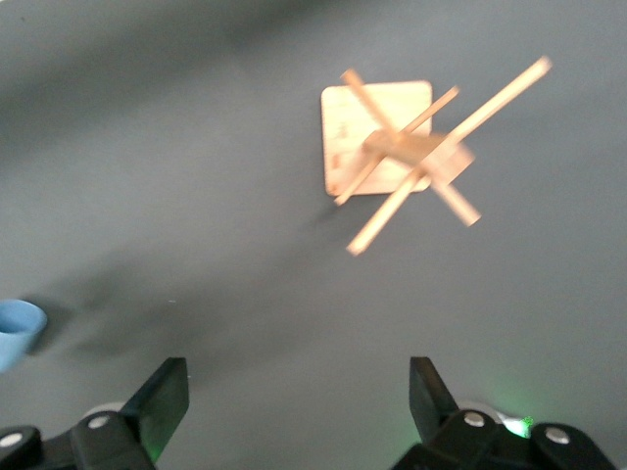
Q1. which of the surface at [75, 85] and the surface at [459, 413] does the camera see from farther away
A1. The surface at [75, 85].

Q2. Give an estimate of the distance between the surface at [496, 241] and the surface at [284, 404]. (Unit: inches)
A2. 18.9 inches.

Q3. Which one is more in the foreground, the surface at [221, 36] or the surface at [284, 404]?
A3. The surface at [221, 36].

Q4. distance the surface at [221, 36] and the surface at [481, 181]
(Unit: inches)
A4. 17.7 inches.

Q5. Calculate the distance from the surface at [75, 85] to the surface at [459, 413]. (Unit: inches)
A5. 26.3 inches.

